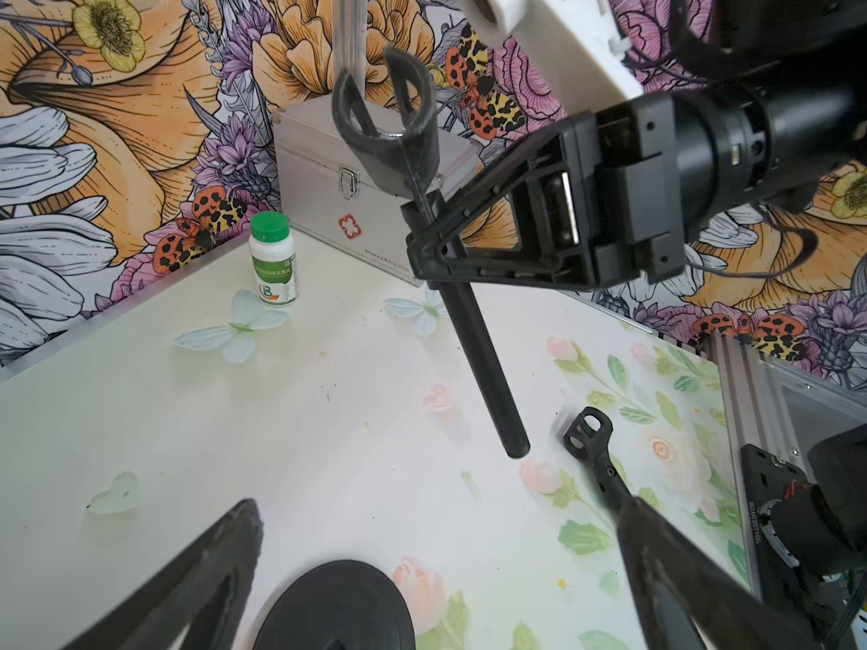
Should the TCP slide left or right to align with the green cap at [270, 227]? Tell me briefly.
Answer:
It's left for the green cap at [270, 227].
